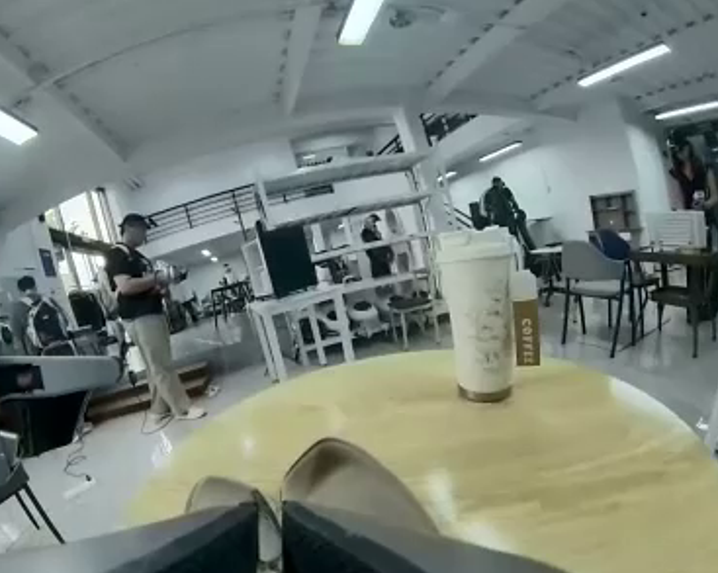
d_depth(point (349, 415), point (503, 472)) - 5 in
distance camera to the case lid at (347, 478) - 7 in
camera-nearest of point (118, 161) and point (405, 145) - Point (118, 161)
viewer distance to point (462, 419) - 12 in
